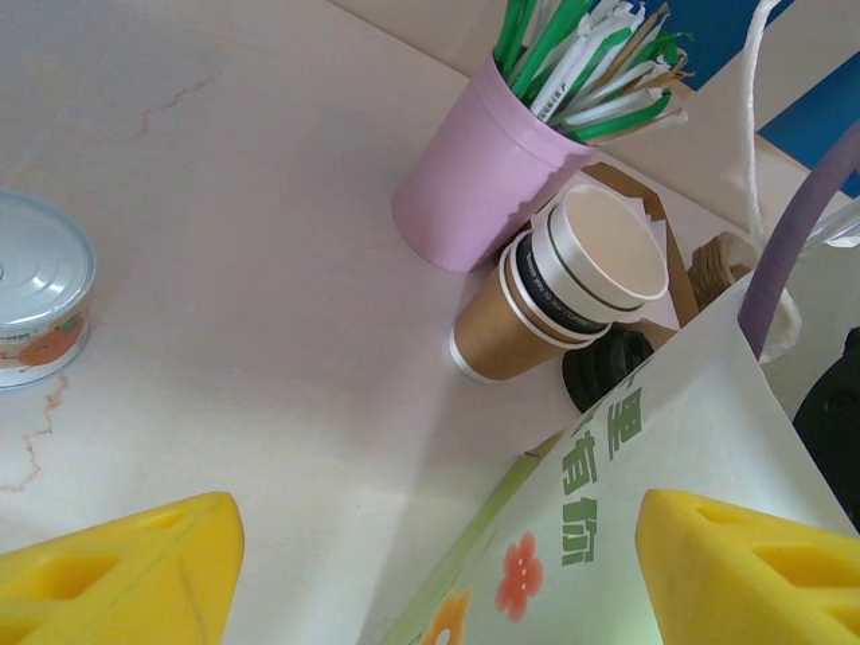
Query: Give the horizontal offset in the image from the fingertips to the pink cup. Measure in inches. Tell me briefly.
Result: My estimate is 1.6 inches right.
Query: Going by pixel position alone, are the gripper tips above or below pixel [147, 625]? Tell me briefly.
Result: In the 2D image, the gripper tips are above pixel [147, 625].
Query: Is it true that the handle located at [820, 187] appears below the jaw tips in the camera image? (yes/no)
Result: No.
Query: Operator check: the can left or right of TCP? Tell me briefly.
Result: Left, no doubt.
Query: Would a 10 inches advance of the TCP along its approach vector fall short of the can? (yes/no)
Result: no
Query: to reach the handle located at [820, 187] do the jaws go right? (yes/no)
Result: yes
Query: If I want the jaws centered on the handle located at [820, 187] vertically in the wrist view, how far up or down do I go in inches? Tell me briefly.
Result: Around 1.8 inches up, I think.
